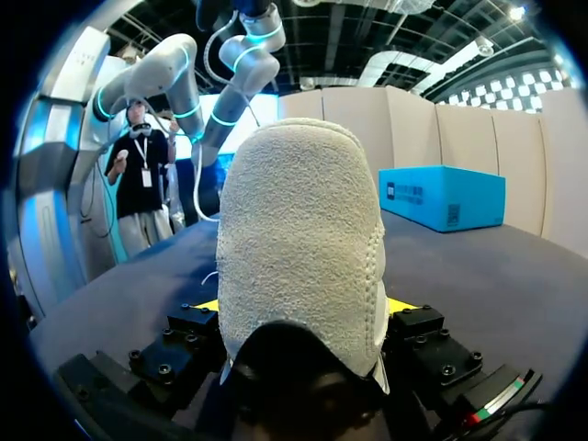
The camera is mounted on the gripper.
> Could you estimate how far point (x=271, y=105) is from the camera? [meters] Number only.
1.68
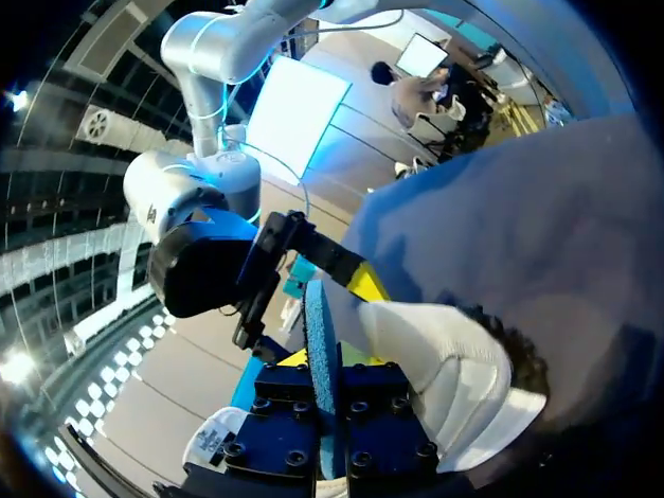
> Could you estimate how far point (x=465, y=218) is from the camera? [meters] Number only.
0.24
